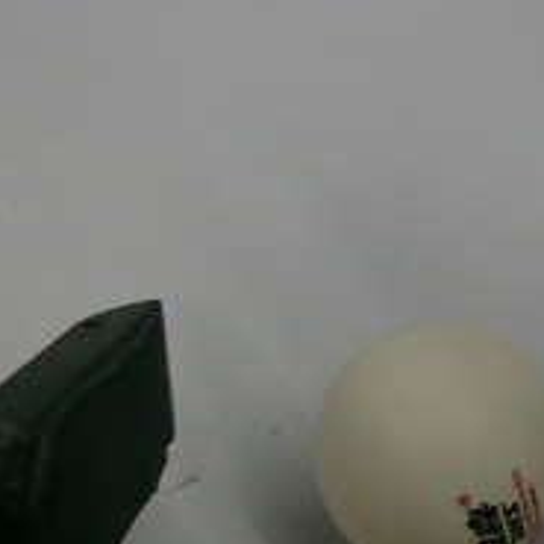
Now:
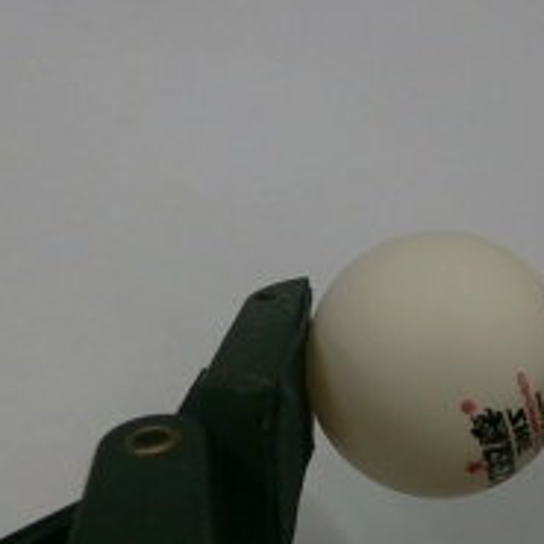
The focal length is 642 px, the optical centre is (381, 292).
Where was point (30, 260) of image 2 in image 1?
[15, 137]
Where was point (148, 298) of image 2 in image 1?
[149, 178]
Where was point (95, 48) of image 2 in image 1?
out of view
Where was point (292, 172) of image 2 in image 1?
[324, 28]
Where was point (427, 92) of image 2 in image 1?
out of view
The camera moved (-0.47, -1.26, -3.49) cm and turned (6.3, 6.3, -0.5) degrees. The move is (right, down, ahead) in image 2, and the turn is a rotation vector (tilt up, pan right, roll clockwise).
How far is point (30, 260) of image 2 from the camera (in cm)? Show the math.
Match in image 1: (15, 137)
Lens distortion: small
Corrected for the turn = (15, 137) rotated by (-6.3, -6.3, 0.5) degrees = (-75, 198)
Parallax in x = -75 − 30 = -105 px
Pixels from centre = -75 − 381 = -456 px
Depth = (focal length × move right − pixels from centre × move ahead) ÷ parallax = (642 × (-0.47) − (-456) × (-3.49)) ÷ (-105) = (-301.74 − 1591.44) ÷ (-105) = -1893.18 ÷ (-105) = 18.0 cm
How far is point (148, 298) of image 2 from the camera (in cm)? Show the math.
Match in image 1: (149, 178)
Lens distortion: small
Corrected for the turn = (149, 178) rotated by (-6.3, -6.3, 0.5) degrees = (70, 244)
Parallax in x = 70 − 148 = -78 px
Pixels from centre = 70 − 381 = -311 px
Depth = (focal length × move right − pixels from centre × move ahead) ÷ parallax = (642 × (-0.47) − (-311) × (-3.49)) ÷ (-78) = (-301.74 − 1085.39) ÷ (-78) = -1387.13 ÷ (-78) = 17.8 cm
